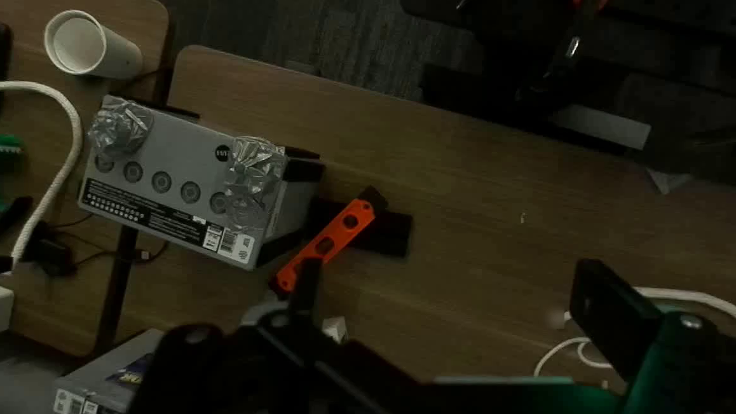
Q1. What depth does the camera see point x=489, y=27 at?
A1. The camera is 19.0in from point x=489, y=27.

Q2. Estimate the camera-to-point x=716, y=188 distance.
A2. Maybe 25.4in.

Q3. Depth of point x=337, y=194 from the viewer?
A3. Roughly 28.5in.

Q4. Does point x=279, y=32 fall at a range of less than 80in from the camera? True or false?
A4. true

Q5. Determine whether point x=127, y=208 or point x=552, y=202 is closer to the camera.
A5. Point x=127, y=208 is in front.

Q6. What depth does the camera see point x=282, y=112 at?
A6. Around 28.6in.

